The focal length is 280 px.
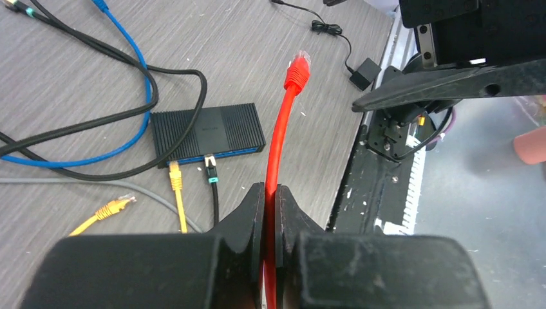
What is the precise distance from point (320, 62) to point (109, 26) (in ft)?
1.106

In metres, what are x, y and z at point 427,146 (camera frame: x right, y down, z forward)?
(0.281, -0.016, 0.504)

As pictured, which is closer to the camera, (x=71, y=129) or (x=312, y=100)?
(x=71, y=129)

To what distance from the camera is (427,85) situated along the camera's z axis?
0.561 ft

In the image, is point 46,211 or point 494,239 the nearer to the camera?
point 46,211

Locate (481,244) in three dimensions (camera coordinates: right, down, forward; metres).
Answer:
(0.352, 0.150, 0.464)

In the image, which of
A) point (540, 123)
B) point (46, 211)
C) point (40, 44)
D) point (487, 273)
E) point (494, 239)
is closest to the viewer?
point (46, 211)

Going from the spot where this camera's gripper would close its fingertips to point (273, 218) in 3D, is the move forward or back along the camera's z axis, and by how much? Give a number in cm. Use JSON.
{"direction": "back", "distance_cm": 2.8}

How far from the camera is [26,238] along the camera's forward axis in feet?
0.927

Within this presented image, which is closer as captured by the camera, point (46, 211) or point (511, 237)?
point (46, 211)

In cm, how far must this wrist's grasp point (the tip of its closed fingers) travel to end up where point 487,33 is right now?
17.1

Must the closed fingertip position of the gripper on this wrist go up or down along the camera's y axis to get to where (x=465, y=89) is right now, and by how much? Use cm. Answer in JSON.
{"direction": "up", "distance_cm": 5.9}

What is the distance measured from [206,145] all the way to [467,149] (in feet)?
1.639

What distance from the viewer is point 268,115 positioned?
1.397 ft

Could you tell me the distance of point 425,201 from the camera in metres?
0.460

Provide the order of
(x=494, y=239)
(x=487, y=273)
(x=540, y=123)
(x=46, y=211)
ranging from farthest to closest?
1. (x=540, y=123)
2. (x=494, y=239)
3. (x=487, y=273)
4. (x=46, y=211)

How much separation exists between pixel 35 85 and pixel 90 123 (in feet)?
0.622

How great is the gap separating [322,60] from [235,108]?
0.216m

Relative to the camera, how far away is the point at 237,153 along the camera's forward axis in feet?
1.239

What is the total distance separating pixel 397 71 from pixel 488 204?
0.297 meters

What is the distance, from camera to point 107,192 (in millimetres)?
320

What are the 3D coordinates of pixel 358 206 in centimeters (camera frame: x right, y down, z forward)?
(12.8, 7.7, 41.6)

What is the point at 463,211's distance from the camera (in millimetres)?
477

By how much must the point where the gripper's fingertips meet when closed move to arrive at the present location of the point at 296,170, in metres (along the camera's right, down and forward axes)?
(0.037, 0.004, 0.258)

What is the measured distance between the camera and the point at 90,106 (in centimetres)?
34.8

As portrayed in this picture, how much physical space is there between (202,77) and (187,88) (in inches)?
3.00

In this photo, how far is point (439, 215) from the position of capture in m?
0.458
